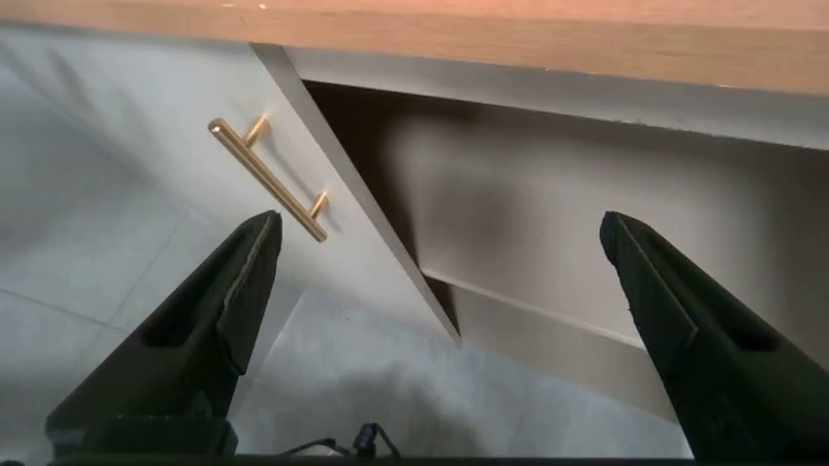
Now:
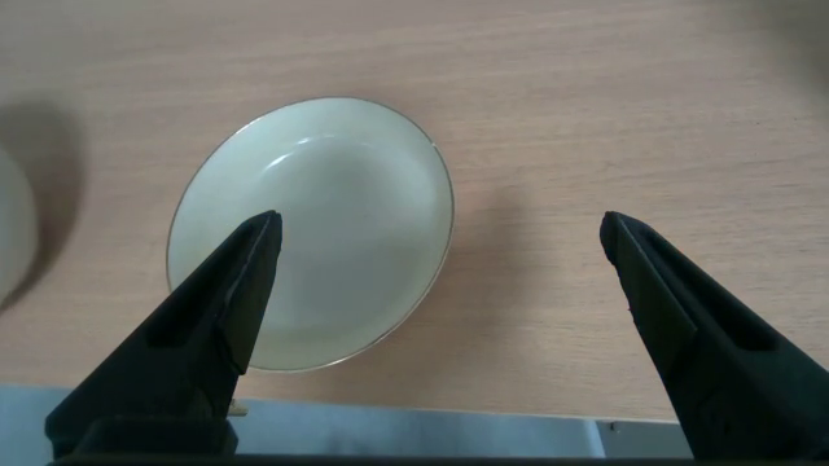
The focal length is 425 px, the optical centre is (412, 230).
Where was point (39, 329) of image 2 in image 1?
out of view
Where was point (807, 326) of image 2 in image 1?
out of view
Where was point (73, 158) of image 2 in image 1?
out of view
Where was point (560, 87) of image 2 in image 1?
out of view
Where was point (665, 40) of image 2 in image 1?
out of view
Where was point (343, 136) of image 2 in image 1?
out of view
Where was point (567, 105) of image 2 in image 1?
out of view
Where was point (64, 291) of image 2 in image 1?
out of view
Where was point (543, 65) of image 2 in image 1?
out of view
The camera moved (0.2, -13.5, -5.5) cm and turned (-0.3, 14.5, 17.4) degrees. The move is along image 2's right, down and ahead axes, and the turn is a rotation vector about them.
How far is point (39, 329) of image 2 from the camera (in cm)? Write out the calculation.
Match in image 1: out of view, so can't triangulate
Estimated depth ≈ 21.2 cm
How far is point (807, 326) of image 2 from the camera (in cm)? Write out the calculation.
Match in image 1: out of view, so can't triangulate
Estimated depth ≈ 16.4 cm
